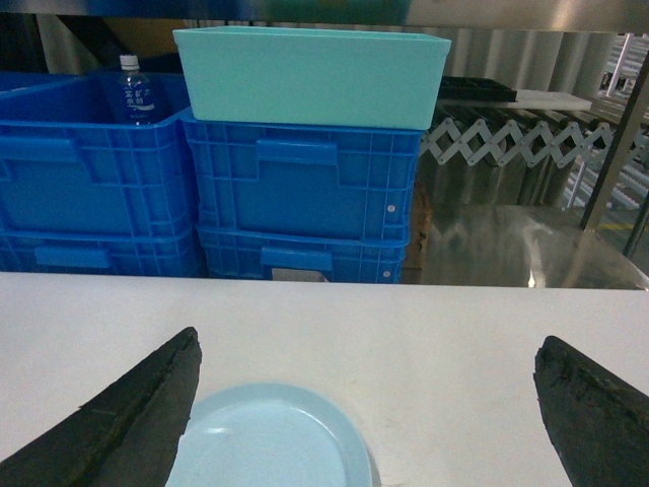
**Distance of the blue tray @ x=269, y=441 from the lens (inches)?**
14.1 in

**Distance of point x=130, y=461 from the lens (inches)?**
2.8 in

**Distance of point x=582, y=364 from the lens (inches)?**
3.4 in

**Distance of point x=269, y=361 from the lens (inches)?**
17.7 in

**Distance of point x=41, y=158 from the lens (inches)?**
19.7 in

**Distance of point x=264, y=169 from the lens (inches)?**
21.5 in

